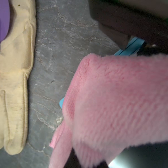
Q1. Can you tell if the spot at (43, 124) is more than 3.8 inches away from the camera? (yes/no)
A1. yes

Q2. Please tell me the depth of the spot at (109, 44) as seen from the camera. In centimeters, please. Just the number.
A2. 13.0

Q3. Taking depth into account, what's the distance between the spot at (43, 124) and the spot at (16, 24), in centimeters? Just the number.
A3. 16.6

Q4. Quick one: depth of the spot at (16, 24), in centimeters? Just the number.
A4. 16.4

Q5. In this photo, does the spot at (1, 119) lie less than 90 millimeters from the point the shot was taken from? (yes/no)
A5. no

